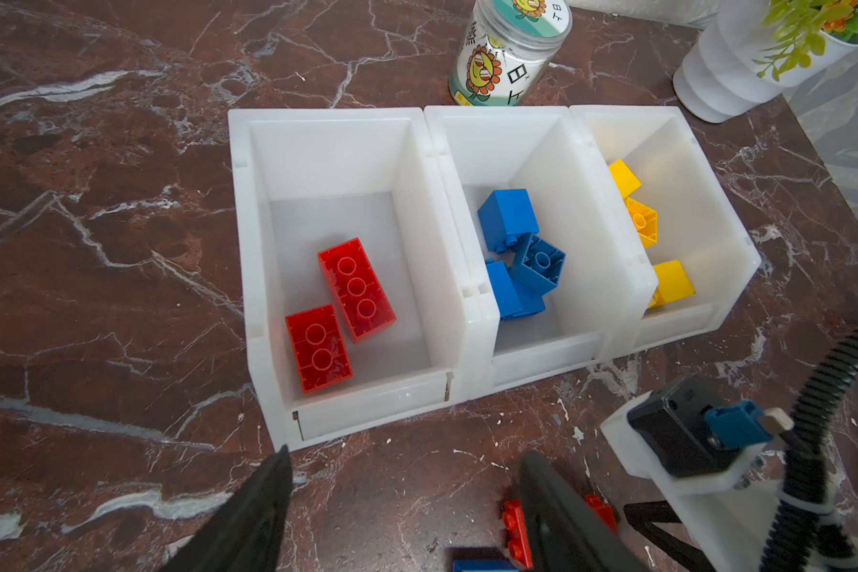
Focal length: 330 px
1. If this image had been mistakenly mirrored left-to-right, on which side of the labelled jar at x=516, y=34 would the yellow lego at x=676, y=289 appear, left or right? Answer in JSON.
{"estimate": "left"}
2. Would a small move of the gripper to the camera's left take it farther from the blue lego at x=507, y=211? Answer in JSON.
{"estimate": "yes"}
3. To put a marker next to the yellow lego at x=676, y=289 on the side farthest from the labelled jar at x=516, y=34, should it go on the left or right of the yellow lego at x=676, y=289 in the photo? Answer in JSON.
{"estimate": "right"}
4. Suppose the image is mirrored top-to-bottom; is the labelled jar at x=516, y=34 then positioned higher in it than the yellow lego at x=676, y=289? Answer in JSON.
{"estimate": "no"}
